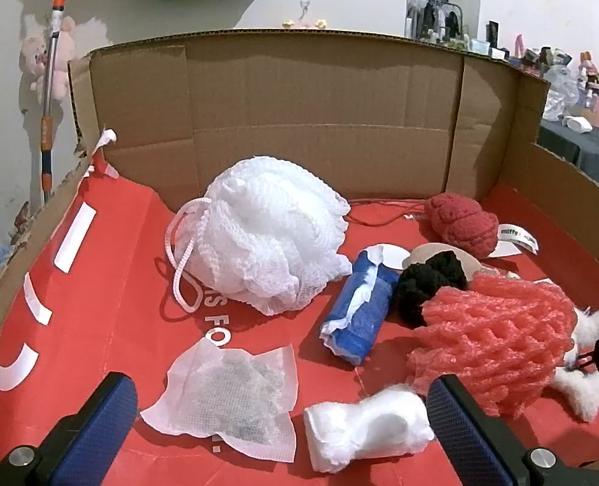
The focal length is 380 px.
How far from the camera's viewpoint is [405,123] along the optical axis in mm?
280

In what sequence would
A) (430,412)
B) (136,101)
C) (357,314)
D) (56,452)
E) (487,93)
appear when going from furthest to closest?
(487,93) > (136,101) > (357,314) > (430,412) > (56,452)

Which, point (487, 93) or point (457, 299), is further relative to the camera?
point (487, 93)

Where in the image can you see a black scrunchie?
(429, 285)

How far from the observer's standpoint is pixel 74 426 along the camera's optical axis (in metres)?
0.071

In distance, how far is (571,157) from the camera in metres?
0.613

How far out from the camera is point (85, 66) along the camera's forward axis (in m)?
0.200

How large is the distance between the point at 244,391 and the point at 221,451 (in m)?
0.027

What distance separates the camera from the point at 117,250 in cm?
19.8

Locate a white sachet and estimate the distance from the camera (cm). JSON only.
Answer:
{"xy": [229, 402], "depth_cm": 13.6}

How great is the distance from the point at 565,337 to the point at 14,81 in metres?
1.323

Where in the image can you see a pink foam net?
(488, 341)

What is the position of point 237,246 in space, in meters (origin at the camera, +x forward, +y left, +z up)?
(0.165, 0.027, -0.001)

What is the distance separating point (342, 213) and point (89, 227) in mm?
144

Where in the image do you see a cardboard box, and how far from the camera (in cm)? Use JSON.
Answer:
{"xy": [326, 91], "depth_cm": 25.6}

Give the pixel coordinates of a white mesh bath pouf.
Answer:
(270,237)

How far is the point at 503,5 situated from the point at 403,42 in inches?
49.61

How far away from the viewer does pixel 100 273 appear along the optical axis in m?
0.178

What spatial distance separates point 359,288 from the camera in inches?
7.31

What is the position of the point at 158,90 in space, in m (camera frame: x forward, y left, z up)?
(0.229, 0.094, 0.106)

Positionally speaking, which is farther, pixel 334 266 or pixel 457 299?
pixel 334 266

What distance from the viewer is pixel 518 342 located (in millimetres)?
123

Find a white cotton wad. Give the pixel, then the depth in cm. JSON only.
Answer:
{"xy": [368, 428], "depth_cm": 11.9}
